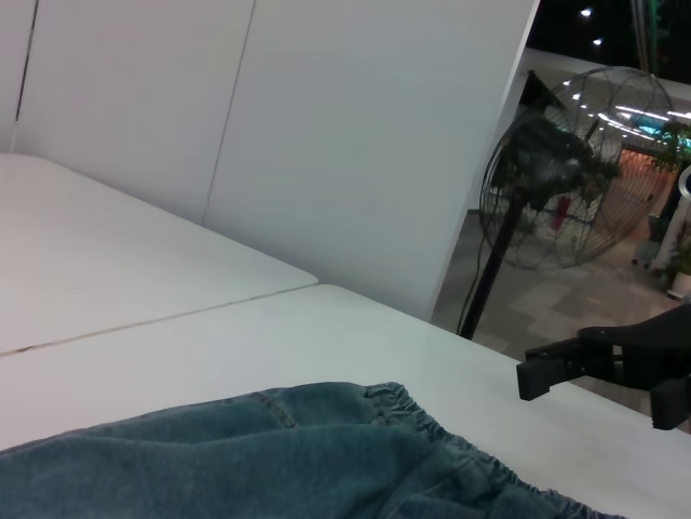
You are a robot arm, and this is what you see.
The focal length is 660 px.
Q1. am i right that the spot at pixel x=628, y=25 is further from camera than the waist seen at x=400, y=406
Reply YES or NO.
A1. YES

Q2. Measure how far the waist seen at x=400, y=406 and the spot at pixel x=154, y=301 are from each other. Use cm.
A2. 26.7 cm or so.

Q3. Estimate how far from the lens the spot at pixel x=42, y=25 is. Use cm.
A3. About 104.5 cm from the camera.

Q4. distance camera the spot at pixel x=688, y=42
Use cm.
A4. It's 351.8 cm away.

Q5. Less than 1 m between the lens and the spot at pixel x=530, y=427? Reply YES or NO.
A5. YES

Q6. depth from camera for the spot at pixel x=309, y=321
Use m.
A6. Roughly 0.691 m from the viewpoint.

